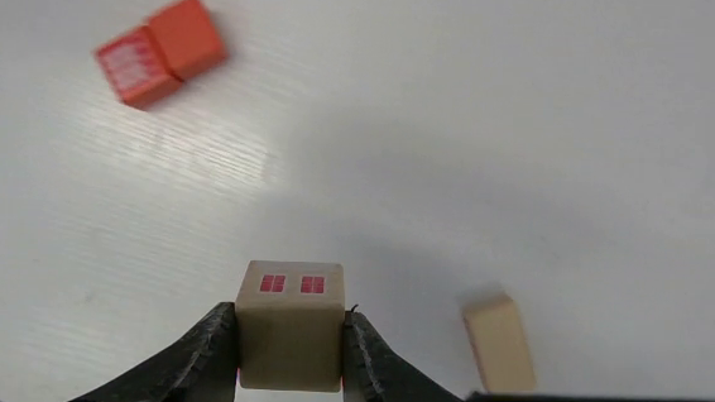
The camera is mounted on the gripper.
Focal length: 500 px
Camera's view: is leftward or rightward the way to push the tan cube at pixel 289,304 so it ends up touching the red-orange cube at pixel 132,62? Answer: leftward
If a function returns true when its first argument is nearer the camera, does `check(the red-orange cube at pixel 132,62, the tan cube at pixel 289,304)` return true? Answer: no
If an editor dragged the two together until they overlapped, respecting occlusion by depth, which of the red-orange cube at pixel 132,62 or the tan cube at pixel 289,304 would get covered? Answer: the red-orange cube
